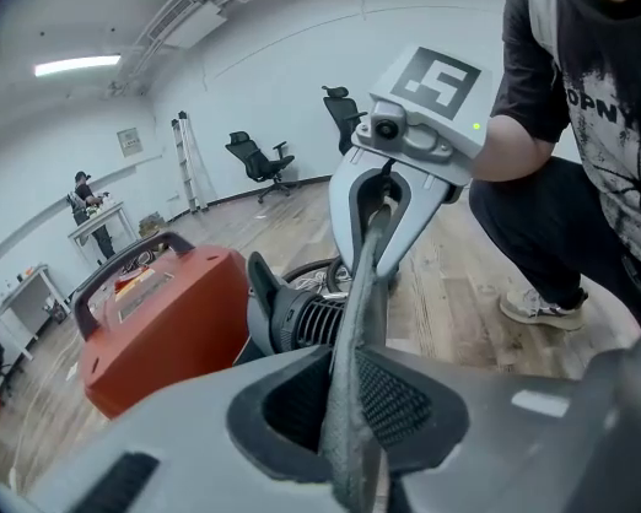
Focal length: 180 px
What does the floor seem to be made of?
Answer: The floor seems to be made of wood or wood-look planks.
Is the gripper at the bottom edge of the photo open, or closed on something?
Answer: It is closed on a grey strip of material.
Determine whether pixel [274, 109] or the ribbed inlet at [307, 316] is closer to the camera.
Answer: the ribbed inlet at [307, 316]
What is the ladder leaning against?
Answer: the white wall
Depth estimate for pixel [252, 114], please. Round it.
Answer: 2.3 m
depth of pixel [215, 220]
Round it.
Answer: 2.3 m
